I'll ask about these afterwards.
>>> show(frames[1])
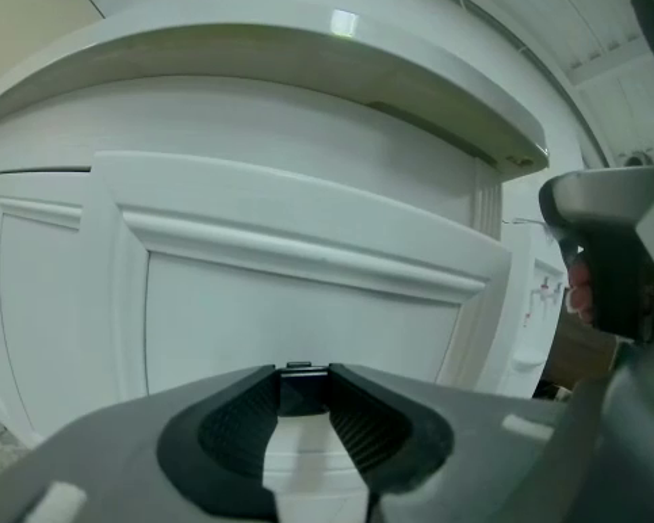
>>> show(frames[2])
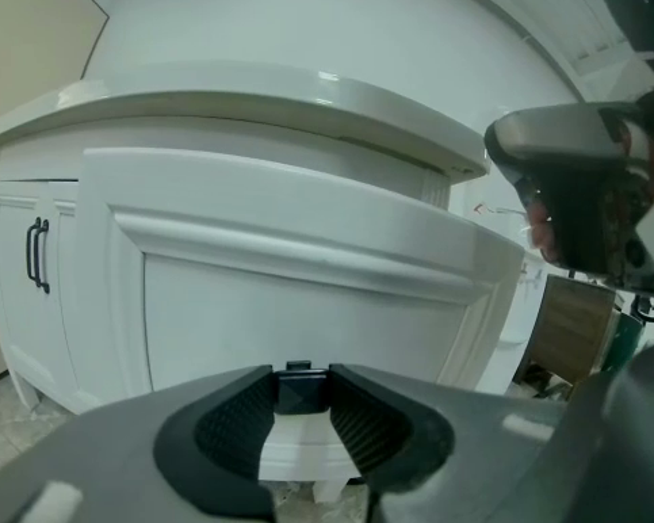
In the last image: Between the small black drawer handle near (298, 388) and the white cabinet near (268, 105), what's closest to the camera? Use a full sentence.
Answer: Measured from the camera, the closer of the small black drawer handle near (298, 388) and the white cabinet near (268, 105) is the small black drawer handle.
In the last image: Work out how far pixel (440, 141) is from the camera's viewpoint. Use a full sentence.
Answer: In camera coordinates, pixel (440, 141) has a depth of 209 mm.
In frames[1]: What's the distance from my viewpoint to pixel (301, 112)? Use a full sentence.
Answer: Pixel (301, 112) lies at roughly 141 mm from the camera.
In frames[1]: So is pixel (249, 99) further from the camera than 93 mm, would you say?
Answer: Yep.
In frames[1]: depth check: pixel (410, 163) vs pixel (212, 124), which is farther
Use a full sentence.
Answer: Of the two, pixel (410, 163) and pixel (212, 124), the farther is pixel (410, 163).
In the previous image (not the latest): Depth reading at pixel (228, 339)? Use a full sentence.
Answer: Measured from the camera, pixel (228, 339) is 138 mm away.
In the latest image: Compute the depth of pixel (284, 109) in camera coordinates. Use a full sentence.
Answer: From the look of it, pixel (284, 109) is 189 mm from the camera.
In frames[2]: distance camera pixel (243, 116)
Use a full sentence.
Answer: In camera coordinates, pixel (243, 116) has a depth of 205 mm.
